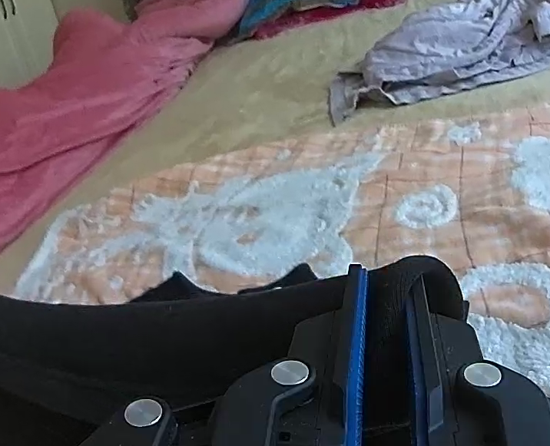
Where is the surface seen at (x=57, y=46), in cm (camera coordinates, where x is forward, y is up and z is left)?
(151.8, 59.9, 83.1)

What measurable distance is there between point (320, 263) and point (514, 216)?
7.10 inches

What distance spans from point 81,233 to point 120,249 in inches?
4.70

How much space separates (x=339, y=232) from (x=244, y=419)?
0.40 metres

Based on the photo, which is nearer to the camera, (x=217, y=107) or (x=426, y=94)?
(x=426, y=94)

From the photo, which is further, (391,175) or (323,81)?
(323,81)

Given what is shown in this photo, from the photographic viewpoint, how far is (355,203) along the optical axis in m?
0.49

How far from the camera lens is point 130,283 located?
51.7cm

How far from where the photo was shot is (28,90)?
3.420 feet

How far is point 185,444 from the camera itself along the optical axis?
2.86 inches

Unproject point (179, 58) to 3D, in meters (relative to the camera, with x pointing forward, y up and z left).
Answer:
(1.439, 0.512, 0.325)

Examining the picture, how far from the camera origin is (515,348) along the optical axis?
27.2cm

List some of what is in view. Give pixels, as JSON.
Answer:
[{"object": "garment", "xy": [120, 352]}]

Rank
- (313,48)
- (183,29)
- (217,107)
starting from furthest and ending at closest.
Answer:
(183,29)
(313,48)
(217,107)

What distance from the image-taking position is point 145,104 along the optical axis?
3.902 feet

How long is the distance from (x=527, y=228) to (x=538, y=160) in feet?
0.39

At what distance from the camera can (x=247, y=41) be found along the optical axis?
170.7 centimetres

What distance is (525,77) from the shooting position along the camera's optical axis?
63.3cm
